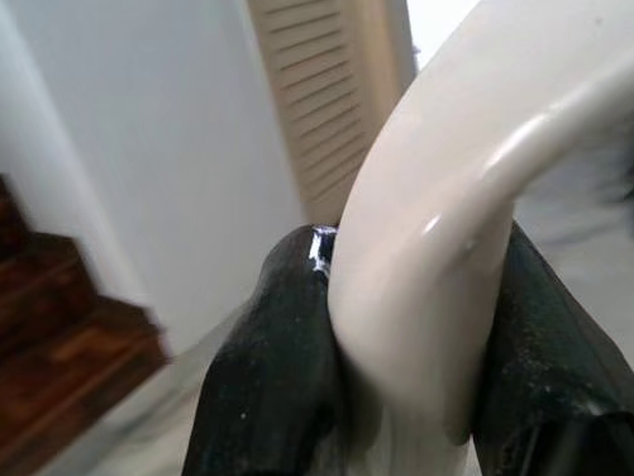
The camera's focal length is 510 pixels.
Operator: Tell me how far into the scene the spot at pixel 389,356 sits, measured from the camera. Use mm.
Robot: 60 mm
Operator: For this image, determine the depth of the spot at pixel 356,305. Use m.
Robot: 0.060 m
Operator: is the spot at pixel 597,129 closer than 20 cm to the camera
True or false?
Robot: true
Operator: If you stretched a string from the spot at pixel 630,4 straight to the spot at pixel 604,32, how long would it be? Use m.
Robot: 0.004 m
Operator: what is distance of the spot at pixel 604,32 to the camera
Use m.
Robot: 0.072 m
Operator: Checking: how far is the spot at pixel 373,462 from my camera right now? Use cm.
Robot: 7.4 cm
